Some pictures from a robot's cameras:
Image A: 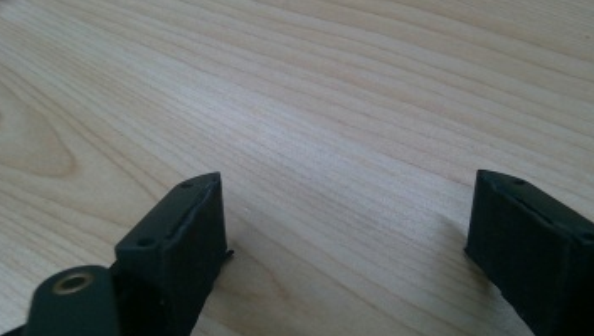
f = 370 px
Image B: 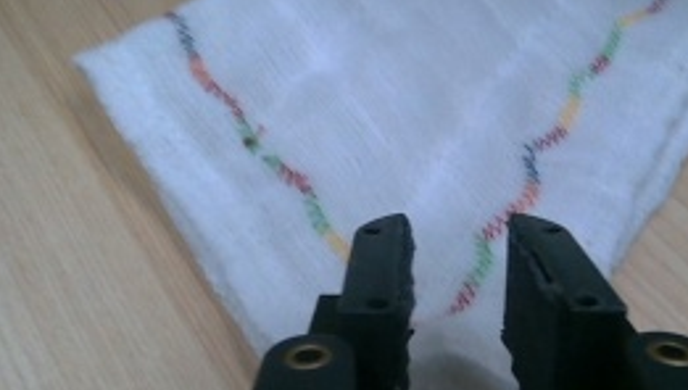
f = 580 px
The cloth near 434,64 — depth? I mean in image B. 17.9 cm
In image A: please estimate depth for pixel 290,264 10.3 cm
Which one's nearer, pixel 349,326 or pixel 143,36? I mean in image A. Pixel 349,326
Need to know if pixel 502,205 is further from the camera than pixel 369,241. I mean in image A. No
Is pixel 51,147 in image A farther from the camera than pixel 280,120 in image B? No
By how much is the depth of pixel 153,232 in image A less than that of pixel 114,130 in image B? 10.1 cm
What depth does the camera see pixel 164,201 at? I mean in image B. 15.5 cm
